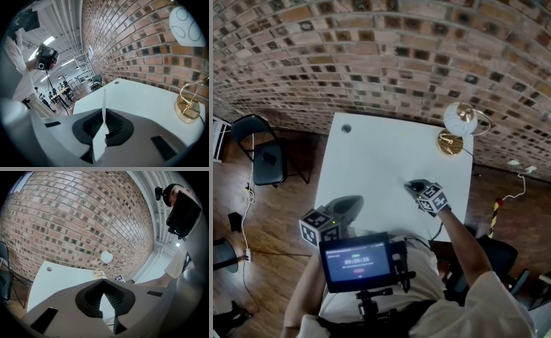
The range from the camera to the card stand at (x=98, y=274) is 64.0 centimetres.
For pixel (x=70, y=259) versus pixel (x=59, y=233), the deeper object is pixel (x=70, y=259).
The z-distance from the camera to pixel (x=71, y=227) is 37.2 centimetres.
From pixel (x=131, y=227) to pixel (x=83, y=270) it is 93.3 centimetres.
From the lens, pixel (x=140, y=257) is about 143.5 centimetres away.
